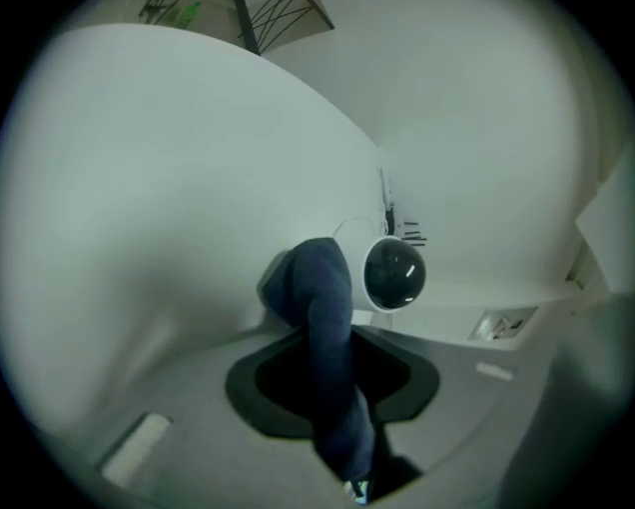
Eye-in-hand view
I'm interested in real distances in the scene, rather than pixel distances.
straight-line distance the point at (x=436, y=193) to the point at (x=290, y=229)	103.3 centimetres
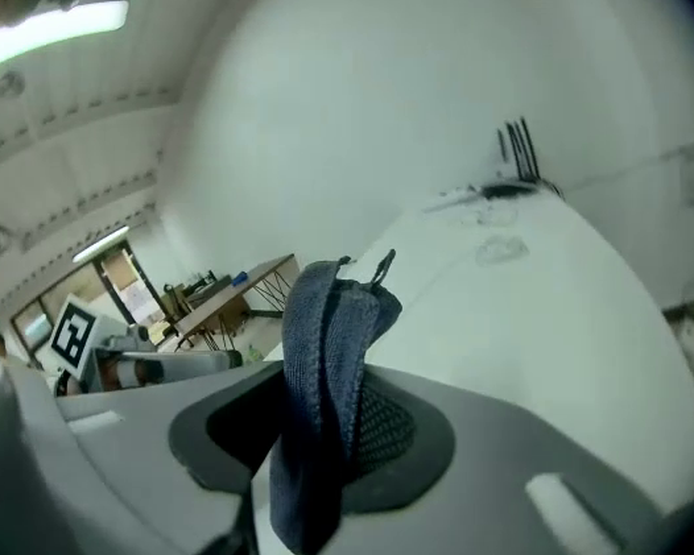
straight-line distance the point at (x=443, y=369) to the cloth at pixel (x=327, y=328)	19.0 centimetres
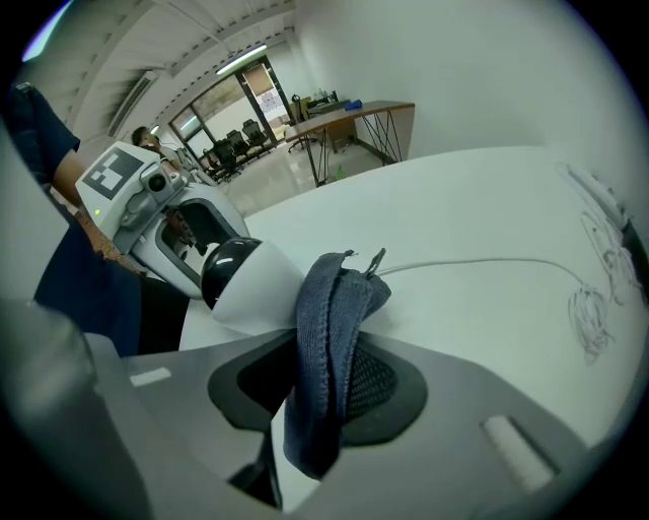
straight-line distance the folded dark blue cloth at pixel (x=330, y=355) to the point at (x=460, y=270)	16.0 centimetres
